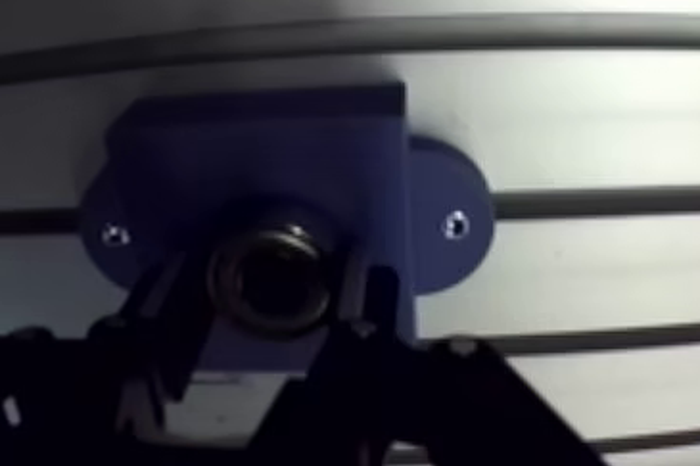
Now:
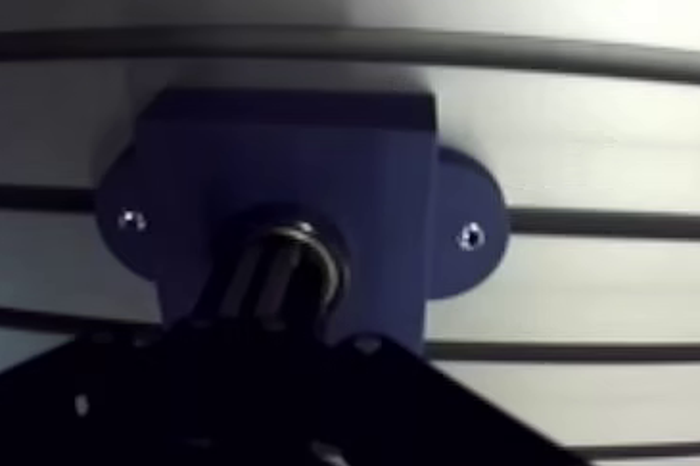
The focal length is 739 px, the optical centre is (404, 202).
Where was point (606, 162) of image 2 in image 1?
[599, 137]
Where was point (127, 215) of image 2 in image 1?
[111, 231]
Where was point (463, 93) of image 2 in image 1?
[444, 77]
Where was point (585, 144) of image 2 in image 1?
[575, 121]
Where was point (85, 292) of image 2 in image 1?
[87, 312]
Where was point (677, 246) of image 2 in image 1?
[682, 220]
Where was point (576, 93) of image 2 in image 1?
[559, 68]
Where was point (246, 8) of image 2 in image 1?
[219, 11]
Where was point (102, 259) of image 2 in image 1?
[101, 278]
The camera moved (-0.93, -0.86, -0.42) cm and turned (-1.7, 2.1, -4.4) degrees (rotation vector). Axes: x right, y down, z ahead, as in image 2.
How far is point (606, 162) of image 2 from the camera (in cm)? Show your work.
Same point in image 1: (599, 137)
Lens distortion: small
Without the rotation = (599, 137) rotated by (1.7, -2.1, 4.4) degrees = (576, 130)
Parallax in y = 130 - 162 = -32 px
Pixels from centre = 130 - 202 = -72 px
Depth = (focal length * move down - pixels from centre * move ahead) / parallax = (739 * (-0.86) - (-72) * (-0.42)) / (-32) = (-635.54 - 30.24) / (-32) = -665.78 / (-32) = 20.8 cm
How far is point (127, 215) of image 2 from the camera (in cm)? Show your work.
Same point in image 1: (111, 231)
Lens distortion: too large to triangulate
Estimated depth ≈ 20.3 cm
